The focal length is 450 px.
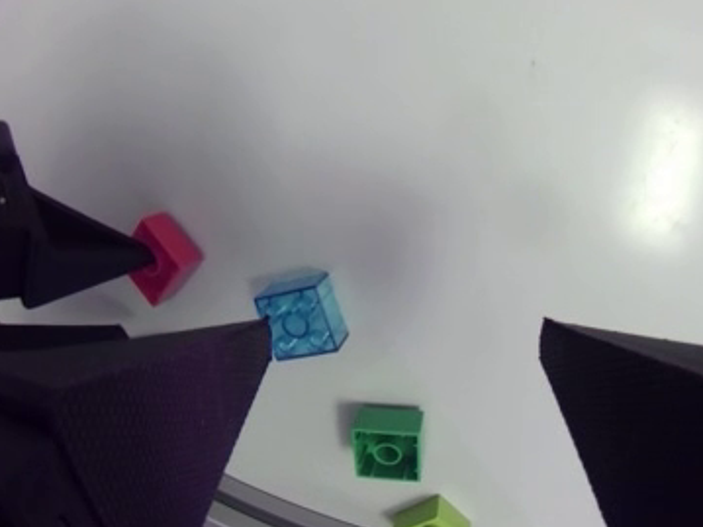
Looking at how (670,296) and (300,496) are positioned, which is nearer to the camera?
(670,296)

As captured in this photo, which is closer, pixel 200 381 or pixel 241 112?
pixel 200 381

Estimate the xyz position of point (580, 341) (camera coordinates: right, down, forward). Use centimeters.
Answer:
(5.1, 1.9, 9.0)

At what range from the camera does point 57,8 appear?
0.681 ft

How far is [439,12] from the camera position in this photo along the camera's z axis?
0.160 meters

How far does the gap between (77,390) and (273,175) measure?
0.520ft

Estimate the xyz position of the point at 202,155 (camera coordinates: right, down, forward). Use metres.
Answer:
(-0.073, -0.050, 0.204)

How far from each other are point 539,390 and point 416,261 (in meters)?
0.087

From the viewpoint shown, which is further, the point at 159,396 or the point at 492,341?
the point at 492,341

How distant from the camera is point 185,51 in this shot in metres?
0.192

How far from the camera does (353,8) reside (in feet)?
0.552

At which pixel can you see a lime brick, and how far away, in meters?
(429, 524), 0.210 meters

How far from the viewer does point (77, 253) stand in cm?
13.9

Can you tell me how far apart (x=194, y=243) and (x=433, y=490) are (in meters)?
0.184

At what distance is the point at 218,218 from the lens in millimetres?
210

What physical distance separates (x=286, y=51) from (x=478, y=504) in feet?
0.837

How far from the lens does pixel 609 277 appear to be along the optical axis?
17.1 cm

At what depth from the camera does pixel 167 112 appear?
20.3 cm
